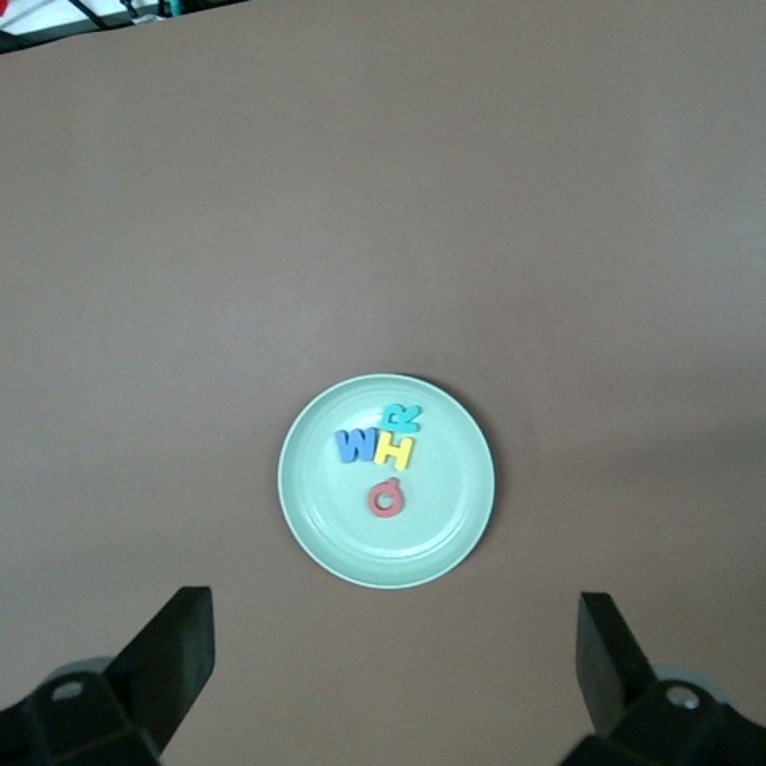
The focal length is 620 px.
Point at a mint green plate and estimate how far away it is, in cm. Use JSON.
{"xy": [386, 549], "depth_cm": 59.5}
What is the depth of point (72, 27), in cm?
59.3
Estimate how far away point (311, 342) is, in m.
0.59
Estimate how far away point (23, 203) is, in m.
0.61
